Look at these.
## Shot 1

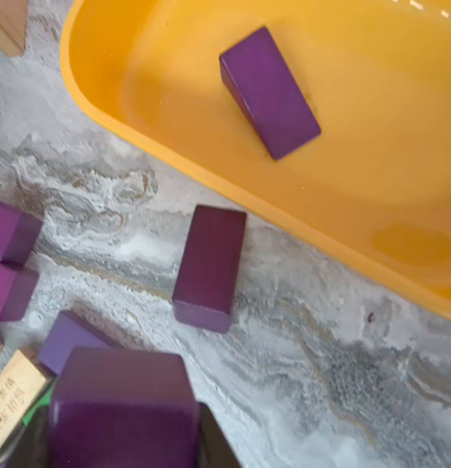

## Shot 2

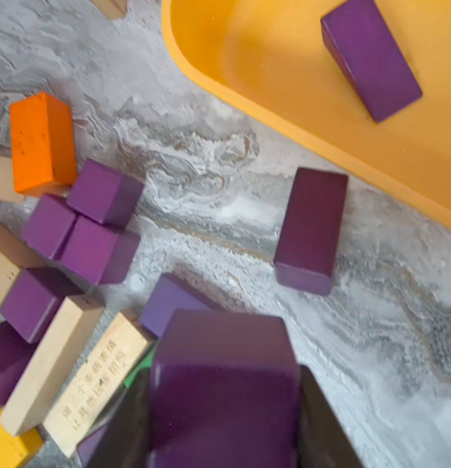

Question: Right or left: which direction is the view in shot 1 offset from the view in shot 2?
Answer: Right.

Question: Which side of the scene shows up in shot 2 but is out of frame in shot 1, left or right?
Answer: Left.

